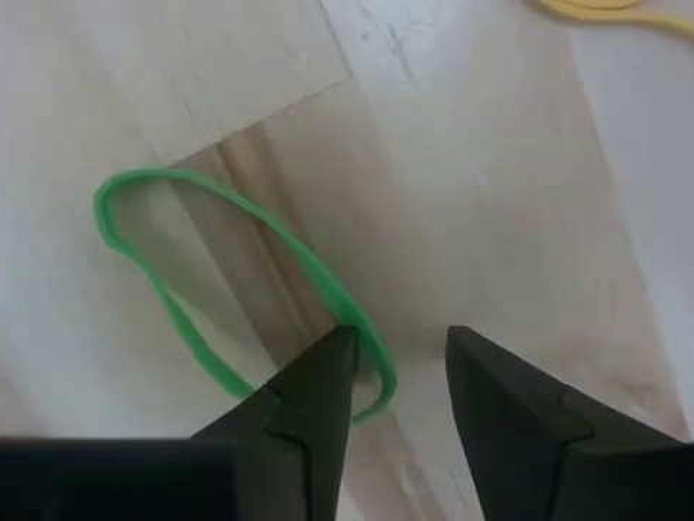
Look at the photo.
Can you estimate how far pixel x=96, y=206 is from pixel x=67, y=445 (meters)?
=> 0.068
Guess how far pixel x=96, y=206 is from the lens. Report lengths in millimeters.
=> 93
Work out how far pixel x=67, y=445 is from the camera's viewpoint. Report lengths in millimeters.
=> 36
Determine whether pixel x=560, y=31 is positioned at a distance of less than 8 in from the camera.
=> yes
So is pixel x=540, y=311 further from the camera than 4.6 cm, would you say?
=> yes
